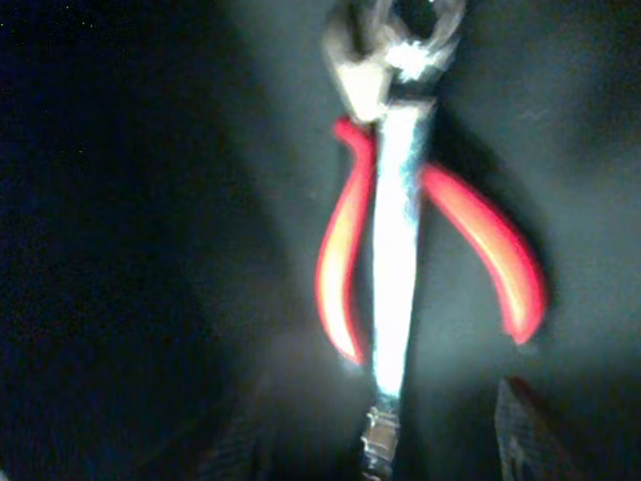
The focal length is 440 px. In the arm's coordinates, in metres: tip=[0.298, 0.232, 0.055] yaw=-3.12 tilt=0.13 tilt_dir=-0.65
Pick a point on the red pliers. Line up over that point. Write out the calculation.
Red pliers: at (470, 211)
Going straight down, the gripper lands at: (400, 297)
Gap right in the image ≈ 0.020 m
Gap up in the image ≈ 0.029 m
Image right, in the arm's axes = (cos(yaw), sin(yaw)) = (cos(-3.12), sin(-3.12)) = (-1.000, -0.022)
Image up, in the arm's axes = (-sin(yaw), cos(yaw)) = (0.022, -1.000)
Move = gap right × image right + gap up × image up = 0.020 × (-1.000, -0.022) + 0.029 × (0.022, -1.000) = (-0.019, -0.029) m
Target = tip + move = (0.298, 0.232) + (-0.019, -0.029) = (0.279, 0.203) m
Distance to move = √((-0.019)² + (-0.029)²) = 0.035 m
Lined up before moving (within 0.02 m)? 0.035 ≥ 0.02, so no
